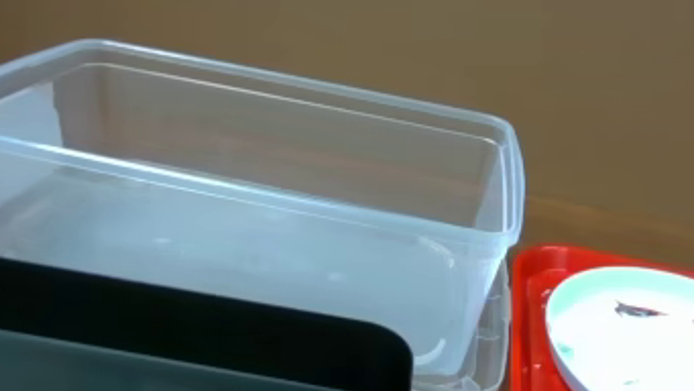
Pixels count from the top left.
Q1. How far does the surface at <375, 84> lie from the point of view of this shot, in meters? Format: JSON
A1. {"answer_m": 0.603}

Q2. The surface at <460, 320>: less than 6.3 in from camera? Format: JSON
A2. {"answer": false}

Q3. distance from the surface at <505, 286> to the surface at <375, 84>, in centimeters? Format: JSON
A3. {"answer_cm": 24.5}

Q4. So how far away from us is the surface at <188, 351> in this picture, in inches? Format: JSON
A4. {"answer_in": 13.7}

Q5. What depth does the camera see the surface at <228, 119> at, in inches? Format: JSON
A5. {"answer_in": 19.3}

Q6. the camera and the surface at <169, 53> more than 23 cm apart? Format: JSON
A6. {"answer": true}

